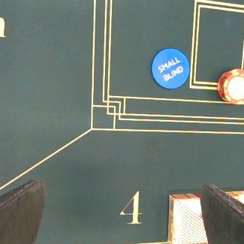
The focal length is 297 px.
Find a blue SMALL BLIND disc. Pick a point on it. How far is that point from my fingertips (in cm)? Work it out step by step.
Where the fingertips would meet: pixel (121, 189), depth ≈ 14.9 cm
Blue SMALL BLIND disc: pixel (169, 67), depth ≈ 36.1 cm
Forward = object depth − fingertip depth = 36.1 − 14.9 = 21.2 cm
Right of the fingertips ≈ 5.2 cm
Down from the fingertips ≈ -12.4 cm
Straight-line distance = √(forward² + right² + down²) = √(21.2² + 5.2² + (-12.4)²) = 25.1 cm
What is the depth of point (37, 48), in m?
0.329
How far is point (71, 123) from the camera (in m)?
0.349
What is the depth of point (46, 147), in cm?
34.7
